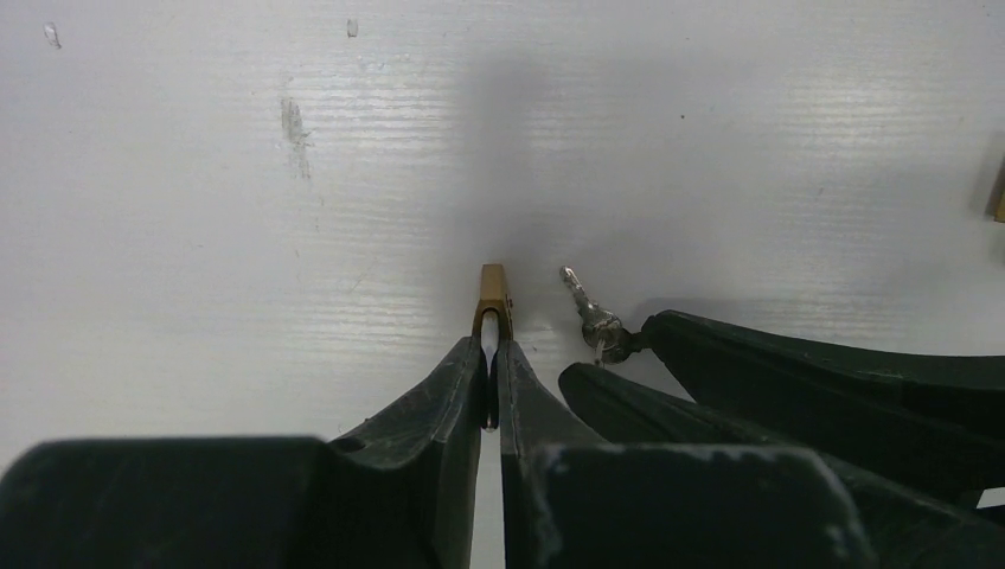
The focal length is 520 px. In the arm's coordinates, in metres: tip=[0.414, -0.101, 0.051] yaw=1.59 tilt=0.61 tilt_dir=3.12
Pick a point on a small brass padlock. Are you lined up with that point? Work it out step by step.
Small brass padlock: at (492, 291)
Going straight down, the gripper lands at: (493, 347)
Gap right in the image ~ -0.001 m
Gap up in the image ~ 0.013 m
Image right, in the arm's axes = (cos(yaw), sin(yaw)) = (cos(1.59), sin(1.59)) = (-0.019, 1.000)
Image up, in the arm's axes = (-sin(yaw), cos(yaw)) = (-1.000, -0.019)
Move = gap right * image right + gap up * image up = -0.001 * (-0.019, 1.000) + 0.013 * (-1.000, -0.019) = (-0.013, -0.001) m
Goal = tip + move = (0.414, -0.101) + (-0.013, -0.001) = (0.401, -0.102) m
Distance to move = sqrt((-0.013)**2 + (-0.001)**2) = 0.013 m
Lined up (within 0.02 m)? 0.013 < 0.02, so yes
